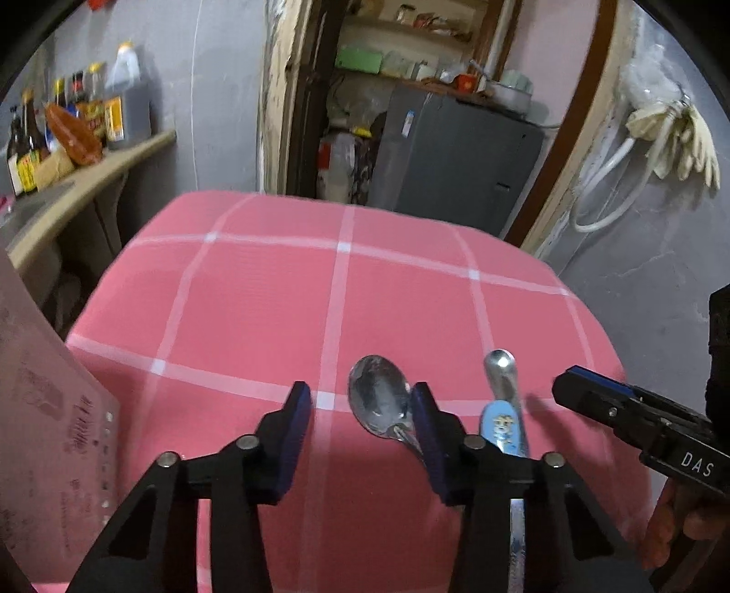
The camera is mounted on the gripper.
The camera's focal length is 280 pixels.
1. Estimate the distance between the camera and the pink checked tablecloth seen at x=256, y=292. [m]
0.169
2. Estimate the distance between the camera and the surface at x=170, y=339. [m]
0.144
3. Estimate the distance between the camera and the grey cabinet seen at x=456, y=156. [m]
0.798
4. Estimate the distance between the camera and the long steel handle seen at x=501, y=369. [m]
0.157
5. Estimate the distance between the camera and the steel spoon seen at x=378, y=401. [m]
0.136
